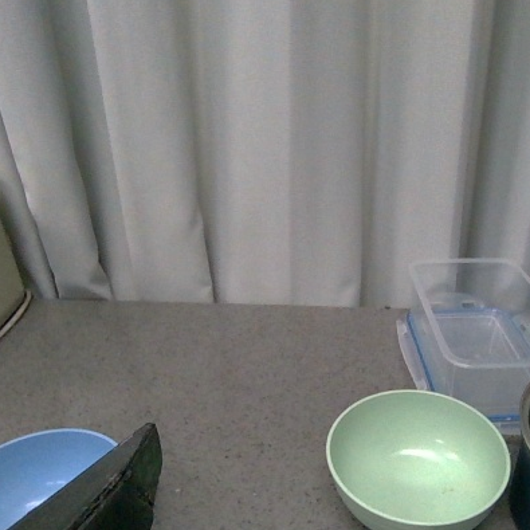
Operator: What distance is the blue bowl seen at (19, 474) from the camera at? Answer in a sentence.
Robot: The blue bowl seen at (19, 474) sits 0.405 m from the camera.
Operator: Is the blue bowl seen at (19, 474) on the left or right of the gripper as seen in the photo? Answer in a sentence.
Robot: Measured against the claw, the blue bowl seen at (19, 474) lies left.
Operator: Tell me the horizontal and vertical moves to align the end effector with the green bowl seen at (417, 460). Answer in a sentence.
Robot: The gripper is lined up with the green bowl seen at (417, 460) once it moves 0.065 m right and 0.254 m down.
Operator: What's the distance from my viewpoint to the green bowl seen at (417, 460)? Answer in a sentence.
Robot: Looking through the camera, the green bowl seen at (417, 460) is about 0.441 m away.
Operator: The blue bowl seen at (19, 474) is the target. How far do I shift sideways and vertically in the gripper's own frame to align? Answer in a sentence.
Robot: In the gripper's own frame, pointing the fingers straight at the blue bowl seen at (19, 474) calls for a shift of 0.244 m left and 0.237 m down.
